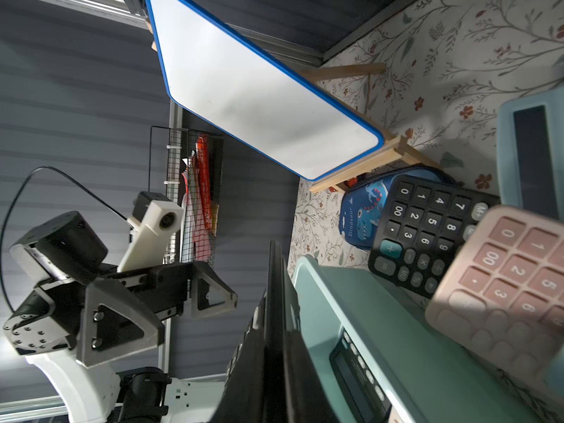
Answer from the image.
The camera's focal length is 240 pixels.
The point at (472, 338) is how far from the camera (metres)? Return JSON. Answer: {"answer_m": 0.207}
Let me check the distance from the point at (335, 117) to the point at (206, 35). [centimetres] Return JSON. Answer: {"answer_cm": 16.4}
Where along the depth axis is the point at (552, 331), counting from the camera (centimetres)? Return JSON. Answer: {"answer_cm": 17.7}
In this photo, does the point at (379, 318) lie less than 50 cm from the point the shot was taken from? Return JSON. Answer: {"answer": true}
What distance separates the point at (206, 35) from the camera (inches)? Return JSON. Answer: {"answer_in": 9.8}
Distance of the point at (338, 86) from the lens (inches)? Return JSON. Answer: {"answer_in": 21.5}
